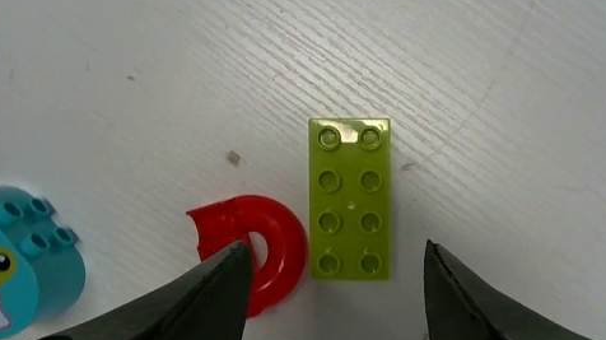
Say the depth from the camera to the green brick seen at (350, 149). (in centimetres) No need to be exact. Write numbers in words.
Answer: Nineteen centimetres
